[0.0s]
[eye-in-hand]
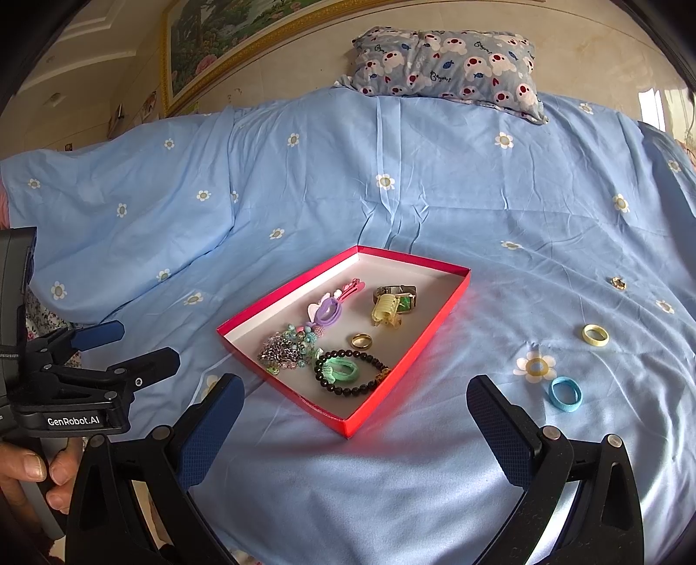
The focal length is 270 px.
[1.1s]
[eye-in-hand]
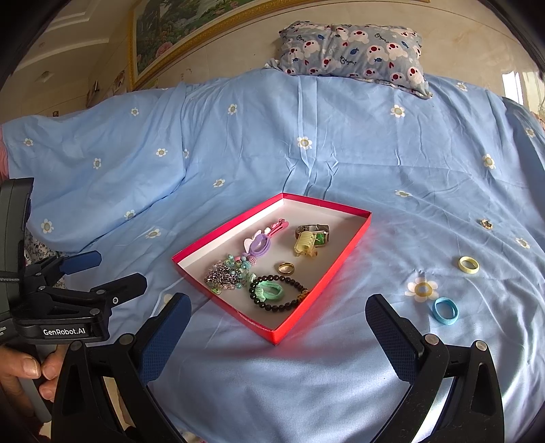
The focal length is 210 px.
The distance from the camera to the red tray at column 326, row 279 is 9.4 inches.
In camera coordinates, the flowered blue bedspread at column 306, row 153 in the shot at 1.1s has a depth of 23.1 inches.
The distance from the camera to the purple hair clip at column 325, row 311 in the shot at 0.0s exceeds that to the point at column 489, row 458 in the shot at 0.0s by 7.9 inches.
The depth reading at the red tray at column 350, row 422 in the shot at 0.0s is 7.1 inches.
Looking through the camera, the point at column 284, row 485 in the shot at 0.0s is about 5.8 inches away.
